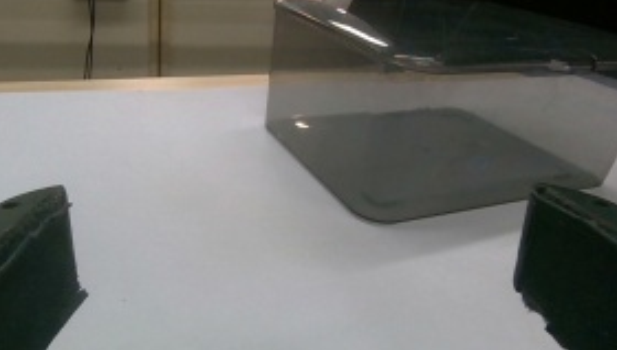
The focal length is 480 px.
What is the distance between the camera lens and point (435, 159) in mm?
282

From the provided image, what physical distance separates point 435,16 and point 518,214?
0.475 feet

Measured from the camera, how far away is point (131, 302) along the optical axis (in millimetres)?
205

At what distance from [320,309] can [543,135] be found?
191mm

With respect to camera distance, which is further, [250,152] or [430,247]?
[250,152]

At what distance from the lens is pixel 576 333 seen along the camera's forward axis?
0.273 feet

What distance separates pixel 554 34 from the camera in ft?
1.103

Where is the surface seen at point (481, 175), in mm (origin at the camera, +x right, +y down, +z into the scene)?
(105, 0, 309)

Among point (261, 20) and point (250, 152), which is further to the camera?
point (261, 20)

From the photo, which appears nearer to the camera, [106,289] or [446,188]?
[106,289]

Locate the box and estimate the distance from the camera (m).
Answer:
(452, 108), 0.268 m

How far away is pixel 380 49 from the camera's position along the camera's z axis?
0.258m

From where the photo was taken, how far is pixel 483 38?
295 mm

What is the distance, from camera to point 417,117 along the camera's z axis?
0.856ft

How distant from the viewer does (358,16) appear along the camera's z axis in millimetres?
312

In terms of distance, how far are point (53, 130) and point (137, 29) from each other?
1.214 meters

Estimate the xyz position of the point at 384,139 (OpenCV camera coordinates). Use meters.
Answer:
(0.040, -0.019, 0.269)

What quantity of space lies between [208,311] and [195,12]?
4.786ft
